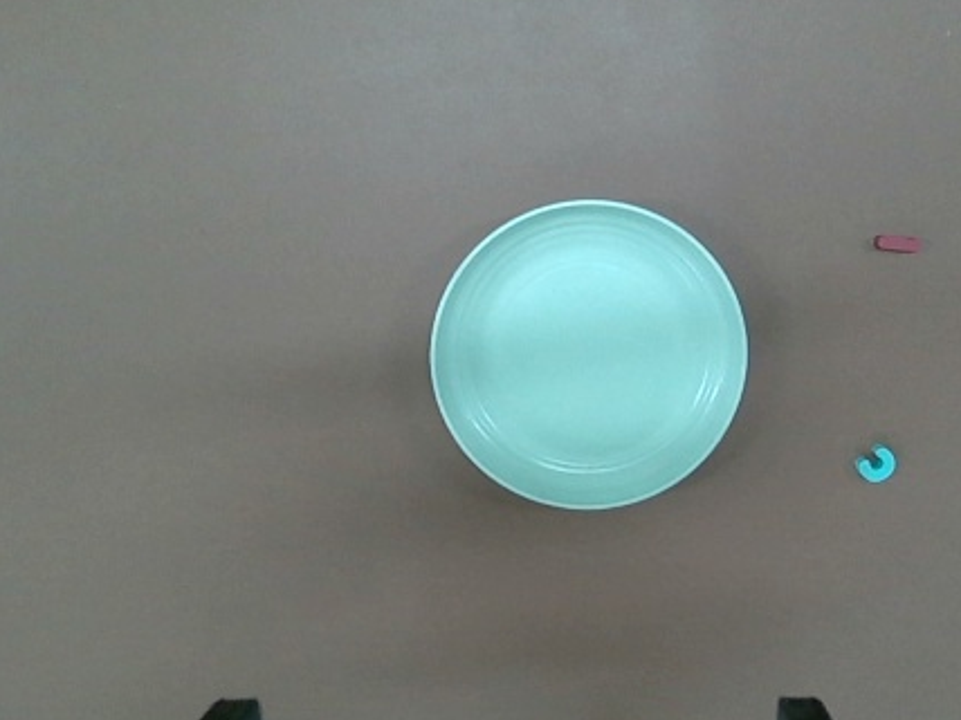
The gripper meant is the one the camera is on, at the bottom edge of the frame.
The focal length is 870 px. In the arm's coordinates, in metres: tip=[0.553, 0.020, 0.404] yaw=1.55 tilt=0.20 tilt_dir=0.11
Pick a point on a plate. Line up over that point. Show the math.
Plate: pixel (587, 335)
Spot straight below the gripper: (543, 308)
Offset right in the picture ≈ 0.027 m
Offset up in the picture ≈ -0.018 m
Picture right, in the arm's axes = (cos(yaw), sin(yaw)) = (cos(1.55), sin(1.55)) = (0.021, 1.000)
Picture up, in the arm's axes = (-sin(yaw), cos(yaw)) = (-1.000, 0.021)
Move = offset right × picture right + offset up × picture up = 0.027 × (0.021, 1.000) + (-0.018) × (-1.000, 0.021) = (0.019, 0.027) m
Goal = tip + move = (0.553, 0.020) + (0.019, 0.027) = (0.572, 0.047) m
Distance to move = √(0.019² + 0.027²) = 0.033 m
Lined up to begin with (within 0.02 m)? 0.033 ≥ 0.02, so no
